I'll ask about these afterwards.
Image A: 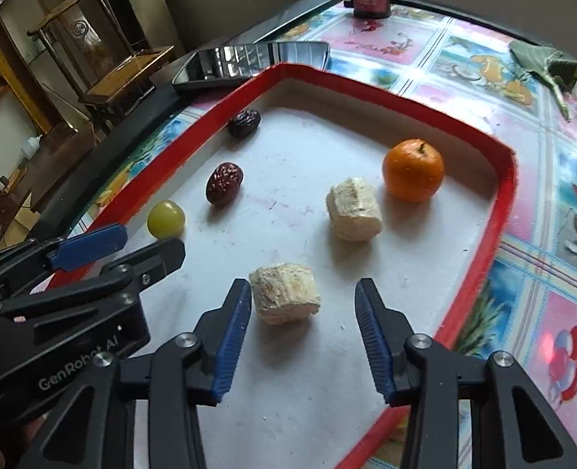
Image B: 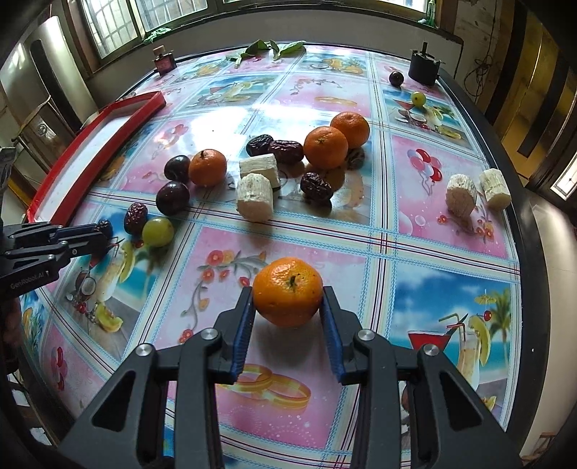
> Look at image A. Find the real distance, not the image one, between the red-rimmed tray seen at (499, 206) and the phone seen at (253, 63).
The red-rimmed tray seen at (499, 206) and the phone seen at (253, 63) are 0.256 m apart.
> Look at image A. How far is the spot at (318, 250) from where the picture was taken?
The range from the camera to the spot at (318, 250) is 0.160 m.
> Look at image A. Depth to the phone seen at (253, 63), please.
The scene depth at the phone seen at (253, 63) is 0.256 m.
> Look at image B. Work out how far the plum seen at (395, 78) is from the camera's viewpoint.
The plum seen at (395, 78) appears at a camera distance of 0.257 m.
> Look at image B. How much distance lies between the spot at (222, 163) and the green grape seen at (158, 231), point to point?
As the crow flies, the spot at (222, 163) to the green grape seen at (158, 231) is 0.076 m.
